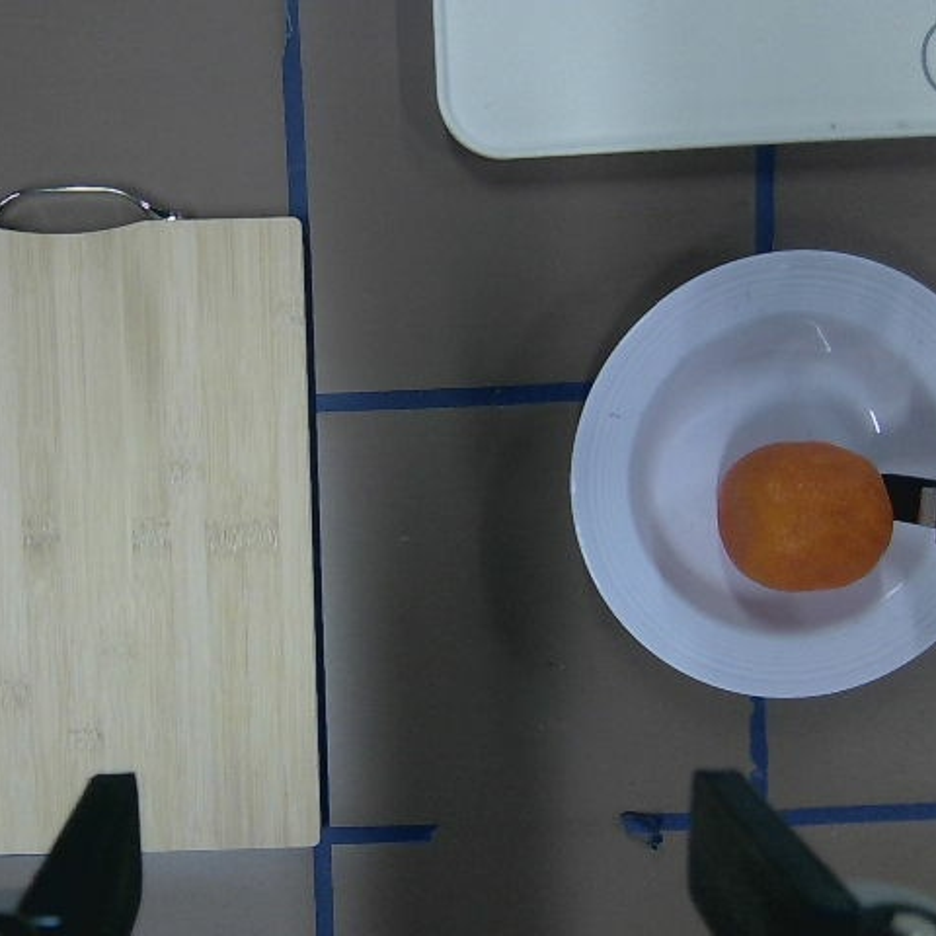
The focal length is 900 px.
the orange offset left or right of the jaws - Right: 0.200 meters
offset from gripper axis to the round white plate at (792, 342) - Right: 0.214 meters, then up: 0.089 meters
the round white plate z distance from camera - 0.455 meters
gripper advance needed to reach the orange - 0.256 meters
